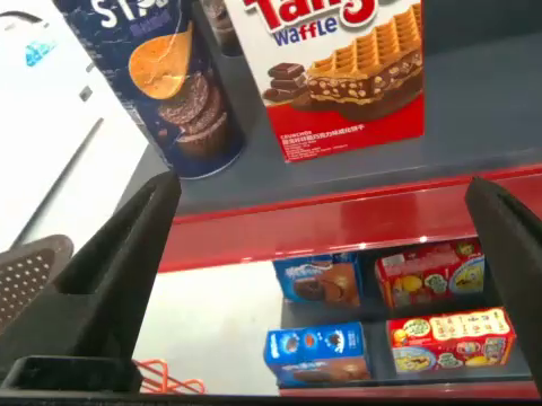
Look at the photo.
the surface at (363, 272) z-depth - 0.622 m
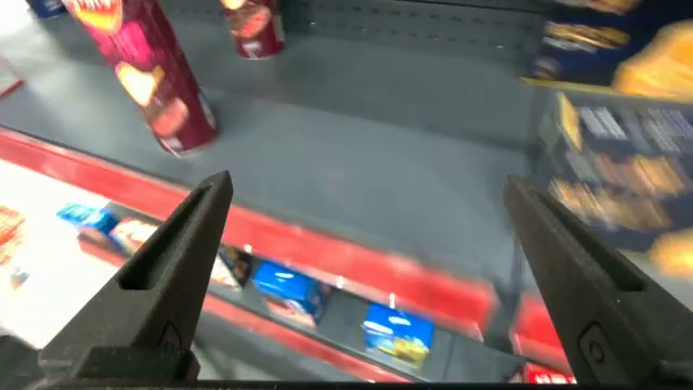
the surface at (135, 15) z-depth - 0.263 m
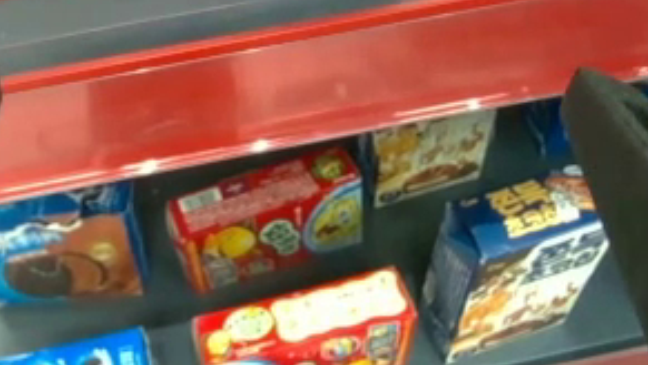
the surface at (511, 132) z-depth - 0.714 m
